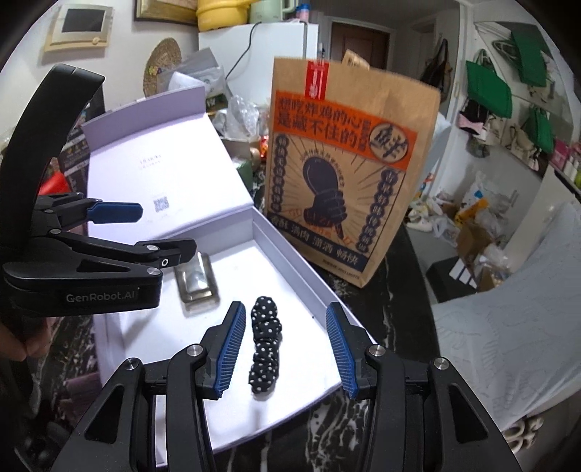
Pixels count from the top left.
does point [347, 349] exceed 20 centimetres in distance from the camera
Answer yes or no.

no

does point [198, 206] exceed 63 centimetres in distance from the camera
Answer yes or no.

no

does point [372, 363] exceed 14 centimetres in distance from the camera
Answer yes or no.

no

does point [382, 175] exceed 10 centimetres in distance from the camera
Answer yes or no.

yes

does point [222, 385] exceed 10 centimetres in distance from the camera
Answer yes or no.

no

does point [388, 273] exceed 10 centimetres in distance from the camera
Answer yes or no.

yes

